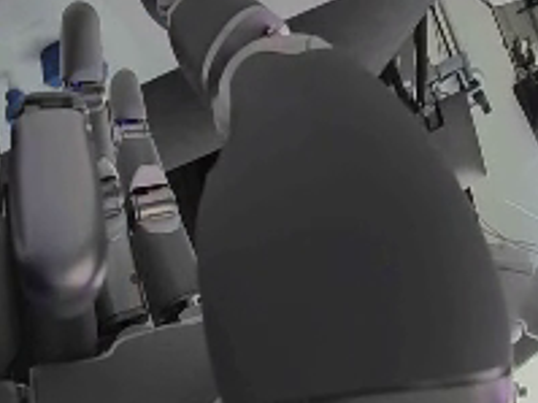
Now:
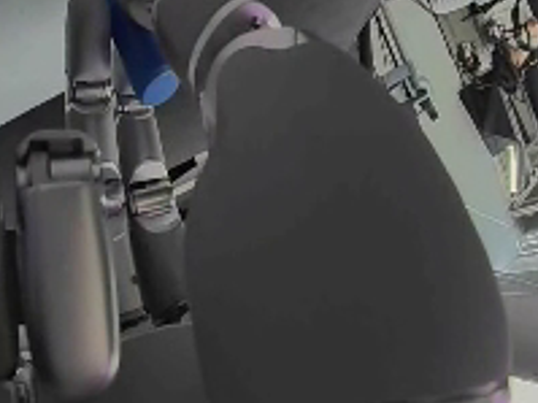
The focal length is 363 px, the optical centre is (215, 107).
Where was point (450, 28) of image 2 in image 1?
[506, 20]
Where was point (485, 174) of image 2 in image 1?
[536, 172]
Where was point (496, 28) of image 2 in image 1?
out of view
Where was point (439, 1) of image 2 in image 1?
out of view
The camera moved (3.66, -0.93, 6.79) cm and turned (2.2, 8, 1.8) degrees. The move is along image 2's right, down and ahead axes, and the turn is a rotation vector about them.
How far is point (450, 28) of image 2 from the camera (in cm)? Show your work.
Same point in image 1: (506, 20)
Lens distortion: too large to triangulate
Depth ≈ 266.1 cm
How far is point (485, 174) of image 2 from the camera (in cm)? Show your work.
Same point in image 1: (536, 172)
Lens distortion: too large to triangulate
Depth ≈ 265.7 cm
